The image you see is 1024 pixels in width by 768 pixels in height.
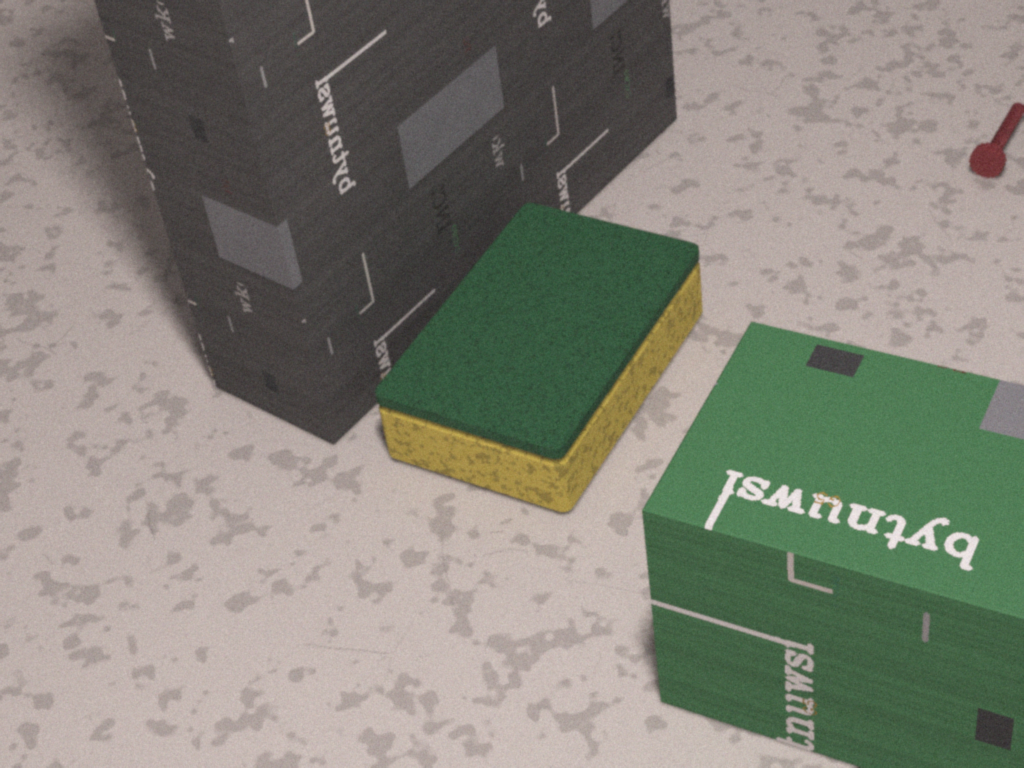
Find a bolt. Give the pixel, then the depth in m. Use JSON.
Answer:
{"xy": [993, 152], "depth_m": 0.627}

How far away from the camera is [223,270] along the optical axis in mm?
551

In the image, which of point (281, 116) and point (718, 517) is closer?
point (718, 517)

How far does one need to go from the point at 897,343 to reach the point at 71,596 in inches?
10.45

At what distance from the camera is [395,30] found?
52.8 cm

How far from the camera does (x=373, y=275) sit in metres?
0.561

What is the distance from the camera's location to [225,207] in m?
0.527

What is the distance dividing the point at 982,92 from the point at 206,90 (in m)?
0.310

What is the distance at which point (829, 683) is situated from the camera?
451mm

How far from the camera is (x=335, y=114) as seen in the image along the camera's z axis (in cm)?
51.9

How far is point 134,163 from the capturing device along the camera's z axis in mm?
701

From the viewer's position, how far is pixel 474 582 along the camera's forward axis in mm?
530

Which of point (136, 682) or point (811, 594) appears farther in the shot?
point (136, 682)

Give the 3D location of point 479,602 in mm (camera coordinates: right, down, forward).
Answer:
(-9, 62, 524)

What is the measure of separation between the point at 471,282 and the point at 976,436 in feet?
0.627

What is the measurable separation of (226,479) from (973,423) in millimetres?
237

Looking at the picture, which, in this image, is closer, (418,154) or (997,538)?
(997,538)

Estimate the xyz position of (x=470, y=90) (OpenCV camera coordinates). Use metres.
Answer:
(-0.013, -0.090, 0.568)
